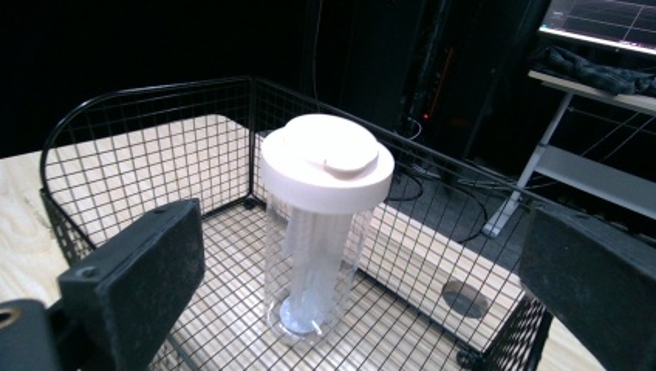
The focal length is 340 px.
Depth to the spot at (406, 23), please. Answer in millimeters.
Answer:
From the lens, the spot at (406, 23) is about 1399 millimetres away.
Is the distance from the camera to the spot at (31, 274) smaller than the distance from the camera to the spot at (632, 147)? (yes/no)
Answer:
yes
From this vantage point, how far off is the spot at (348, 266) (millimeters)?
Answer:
Relative to the camera, the spot at (348, 266) sits at a depth of 234 millimetres.
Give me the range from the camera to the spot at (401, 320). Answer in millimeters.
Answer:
From the lens, the spot at (401, 320) is about 323 millimetres away.
